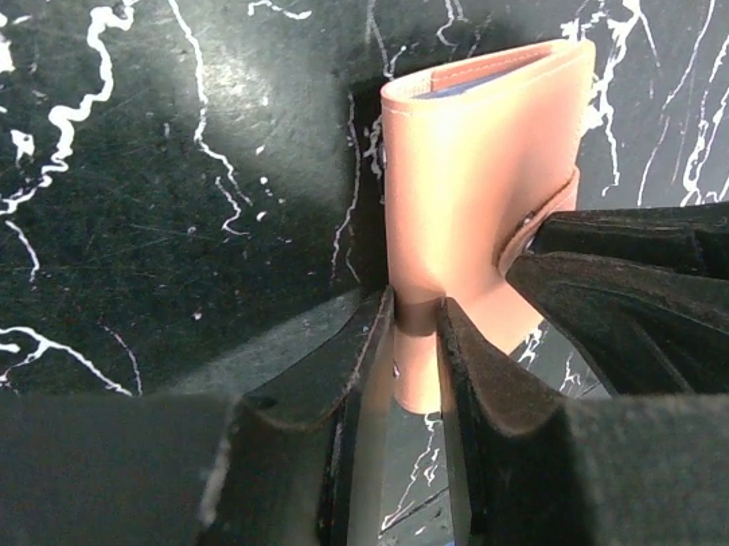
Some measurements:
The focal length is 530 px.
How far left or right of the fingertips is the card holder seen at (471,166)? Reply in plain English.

The arm's lateral step to align the jaws with the card holder seen at (471,166) is 1.4 cm to the right.

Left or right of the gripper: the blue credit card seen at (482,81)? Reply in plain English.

With respect to the fingers, the blue credit card seen at (482,81) is located on the right.

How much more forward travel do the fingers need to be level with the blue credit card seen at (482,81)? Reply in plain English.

The remaining forward travel before the fingers are even with the blue credit card seen at (482,81) is 3.1 cm.

